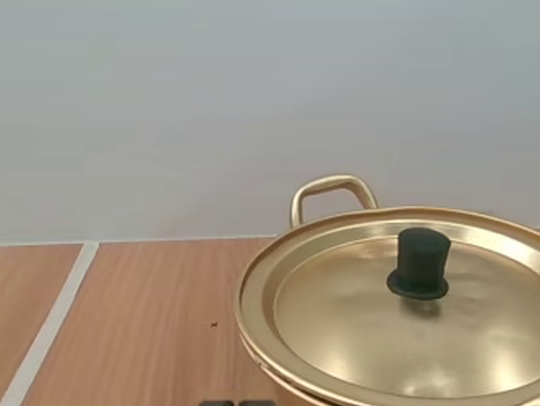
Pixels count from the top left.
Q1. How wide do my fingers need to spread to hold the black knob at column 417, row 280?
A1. 2.0 centimetres

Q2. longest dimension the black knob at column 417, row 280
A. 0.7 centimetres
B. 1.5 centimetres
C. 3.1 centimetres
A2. C

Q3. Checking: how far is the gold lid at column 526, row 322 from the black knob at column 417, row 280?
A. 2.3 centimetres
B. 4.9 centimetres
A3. B

